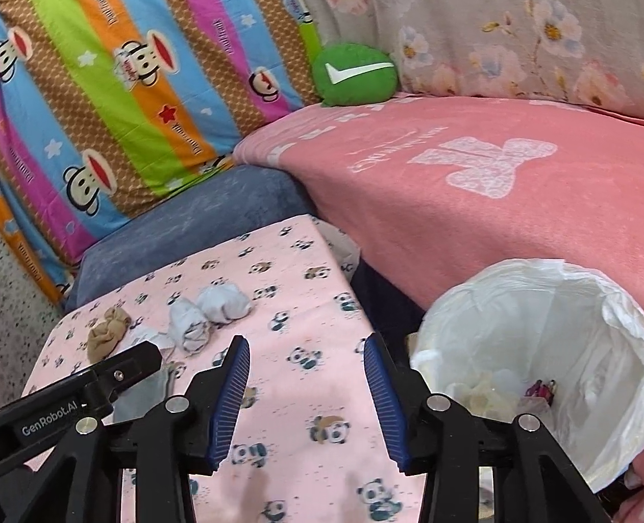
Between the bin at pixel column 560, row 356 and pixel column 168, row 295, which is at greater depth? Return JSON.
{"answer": "pixel column 168, row 295"}
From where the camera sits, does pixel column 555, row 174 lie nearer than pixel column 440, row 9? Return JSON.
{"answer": true}
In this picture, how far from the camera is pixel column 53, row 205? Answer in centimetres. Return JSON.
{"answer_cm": 76.2}
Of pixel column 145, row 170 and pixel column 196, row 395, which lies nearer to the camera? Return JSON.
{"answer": "pixel column 196, row 395"}
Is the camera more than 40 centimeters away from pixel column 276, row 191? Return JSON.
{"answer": true}
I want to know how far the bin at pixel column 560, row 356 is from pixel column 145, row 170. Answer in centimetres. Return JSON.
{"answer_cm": 121.0}
